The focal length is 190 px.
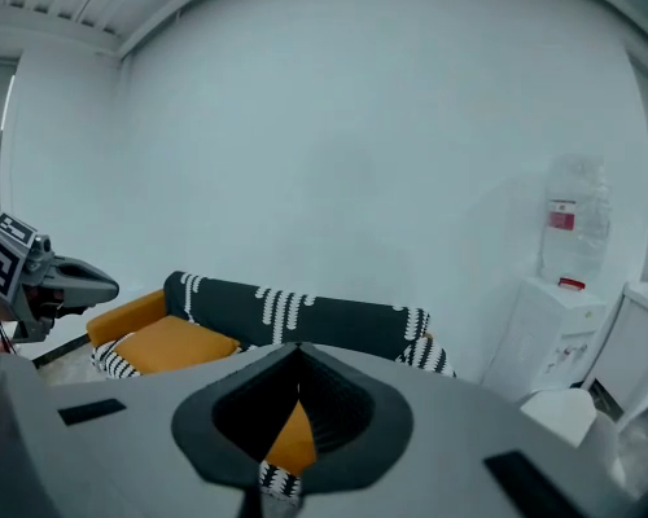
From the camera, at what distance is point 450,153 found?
62.3 cm

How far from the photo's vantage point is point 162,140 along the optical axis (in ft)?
3.02

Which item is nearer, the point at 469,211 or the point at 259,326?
the point at 469,211

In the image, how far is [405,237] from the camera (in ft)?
2.44

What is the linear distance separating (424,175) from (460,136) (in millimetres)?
215

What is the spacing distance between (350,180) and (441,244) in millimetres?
430

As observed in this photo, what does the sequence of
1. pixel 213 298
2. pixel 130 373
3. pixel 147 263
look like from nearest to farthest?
pixel 130 373
pixel 213 298
pixel 147 263

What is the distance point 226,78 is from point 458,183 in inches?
49.07

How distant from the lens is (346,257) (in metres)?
0.82

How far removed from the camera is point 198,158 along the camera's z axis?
884mm

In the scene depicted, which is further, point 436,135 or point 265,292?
point 265,292

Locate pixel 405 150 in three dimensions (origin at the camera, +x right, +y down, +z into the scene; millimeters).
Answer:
(316, -402, 664)

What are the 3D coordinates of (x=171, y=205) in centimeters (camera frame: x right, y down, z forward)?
(-97.3, -34.3, 100.4)

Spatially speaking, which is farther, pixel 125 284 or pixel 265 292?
pixel 125 284

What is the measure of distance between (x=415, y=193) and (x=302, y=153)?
19.04 inches

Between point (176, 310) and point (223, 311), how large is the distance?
1.409ft

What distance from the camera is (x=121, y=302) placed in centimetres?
123.6

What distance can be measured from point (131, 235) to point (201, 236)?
909 millimetres

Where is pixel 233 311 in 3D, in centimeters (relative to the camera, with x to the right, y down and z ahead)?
(-46.8, 28.4, 94.8)

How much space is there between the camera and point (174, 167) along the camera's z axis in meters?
0.94

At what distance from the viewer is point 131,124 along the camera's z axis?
970 mm

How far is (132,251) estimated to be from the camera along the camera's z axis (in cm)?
121.8

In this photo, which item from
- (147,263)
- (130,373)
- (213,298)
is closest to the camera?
(130,373)
